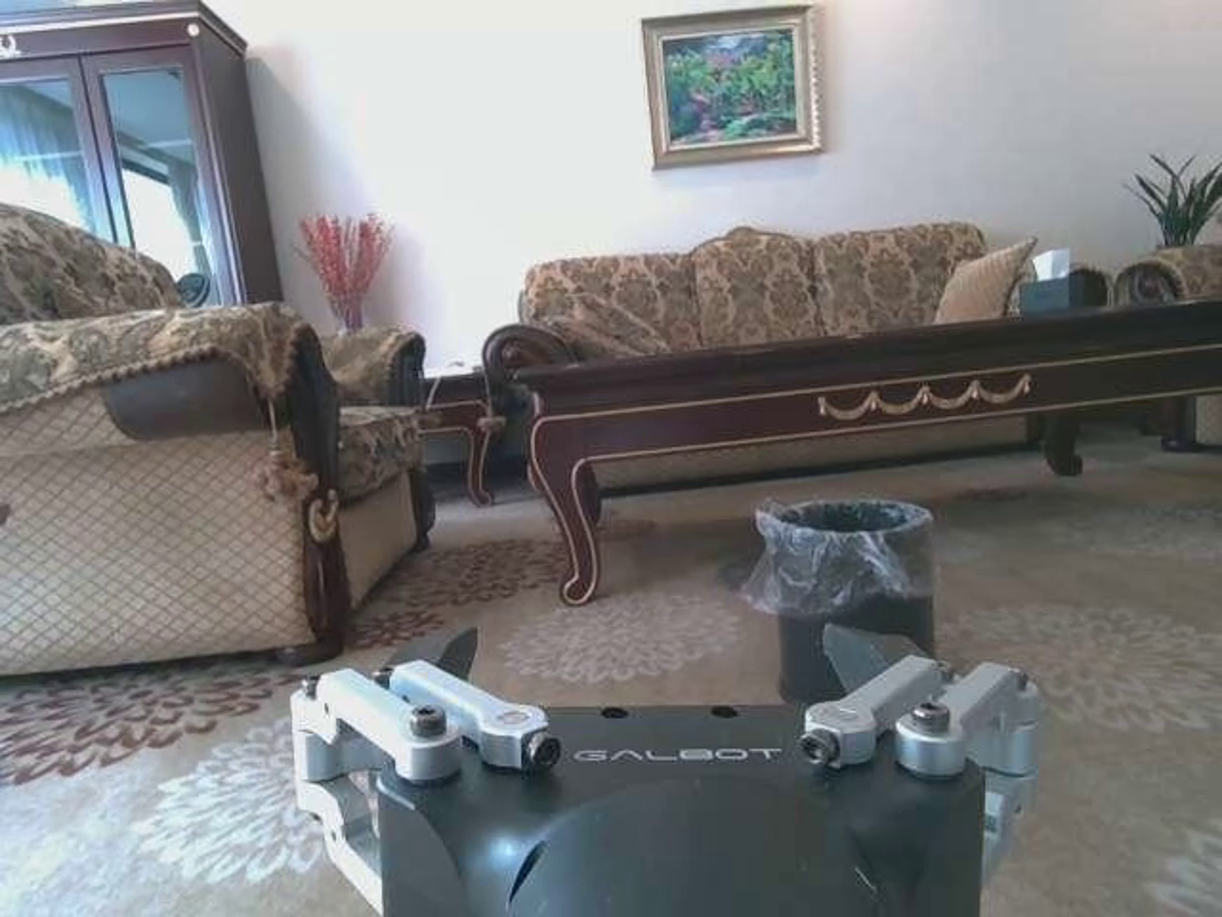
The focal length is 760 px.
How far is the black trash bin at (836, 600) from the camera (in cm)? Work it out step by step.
Actual size ~ 24.2 cm
Opposite edges: (751, 602), (932, 598)
Apparent size = sqrt((932 - 751)**2 + (602 - 598)**2) = 181 px
Distance from the camera = focal length * actual size / apparent size = 760 * 24.2 / 181 = 101.6 cm
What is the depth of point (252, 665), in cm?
143.8
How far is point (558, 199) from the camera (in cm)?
348.6
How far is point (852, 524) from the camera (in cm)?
115.7
